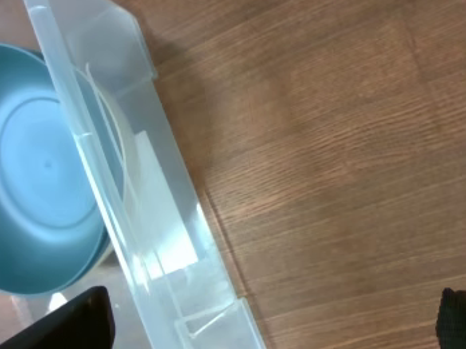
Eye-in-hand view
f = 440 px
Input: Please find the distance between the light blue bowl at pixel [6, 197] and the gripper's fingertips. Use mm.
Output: 394 mm.
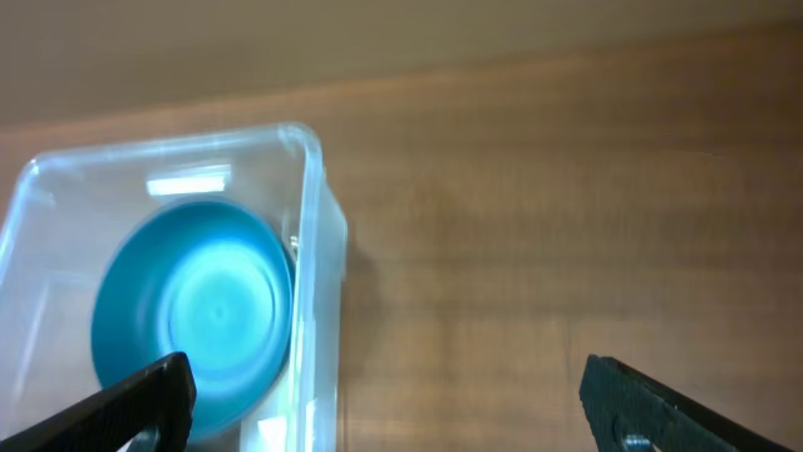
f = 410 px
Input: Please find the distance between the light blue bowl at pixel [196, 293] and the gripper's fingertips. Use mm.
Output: 365 mm.
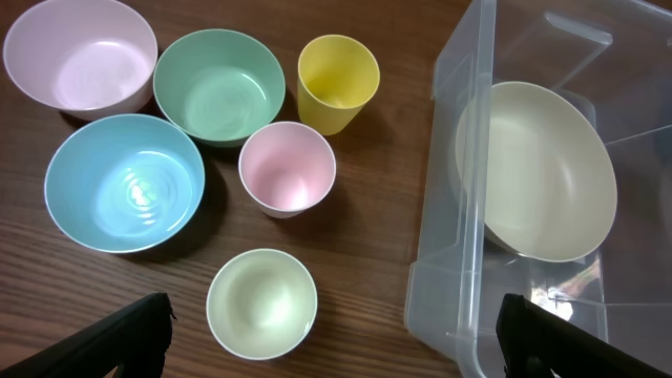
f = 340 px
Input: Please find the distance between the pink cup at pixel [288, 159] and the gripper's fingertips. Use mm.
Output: 251 mm.
